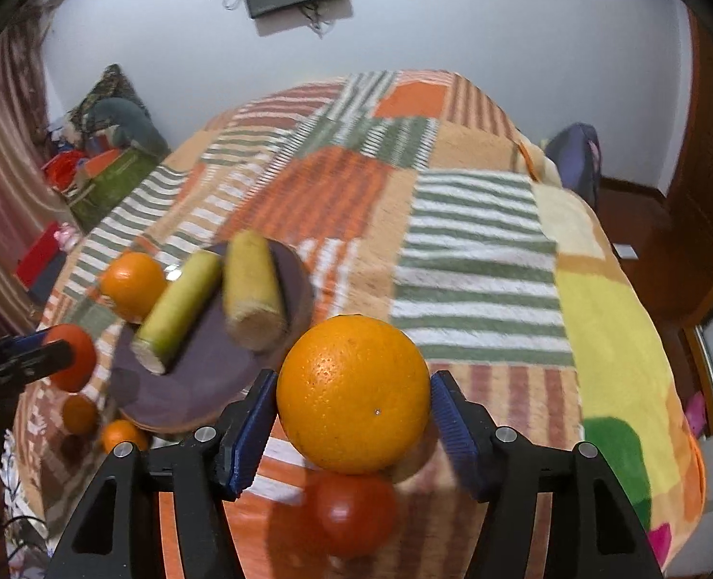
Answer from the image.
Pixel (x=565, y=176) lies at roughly 97.1 cm from the camera.
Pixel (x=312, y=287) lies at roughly 21.6 cm from the camera.
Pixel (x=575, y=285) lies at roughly 19.3 cm from the camera.
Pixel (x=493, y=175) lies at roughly 28.2 cm from the camera.
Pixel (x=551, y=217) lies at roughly 24.5 cm from the camera.
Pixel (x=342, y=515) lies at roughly 9.2 cm from the camera.
